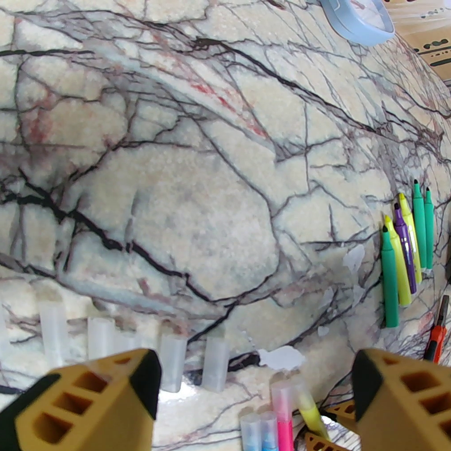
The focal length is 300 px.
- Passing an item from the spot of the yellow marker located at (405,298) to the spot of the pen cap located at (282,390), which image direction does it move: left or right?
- Left.
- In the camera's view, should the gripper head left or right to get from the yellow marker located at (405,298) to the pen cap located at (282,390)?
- Left.
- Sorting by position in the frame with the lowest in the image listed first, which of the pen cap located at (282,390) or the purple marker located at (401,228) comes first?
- The pen cap.
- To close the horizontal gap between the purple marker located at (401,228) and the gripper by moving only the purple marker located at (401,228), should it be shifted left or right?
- Left.
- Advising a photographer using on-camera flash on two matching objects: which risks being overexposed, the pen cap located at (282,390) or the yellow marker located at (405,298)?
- The pen cap.
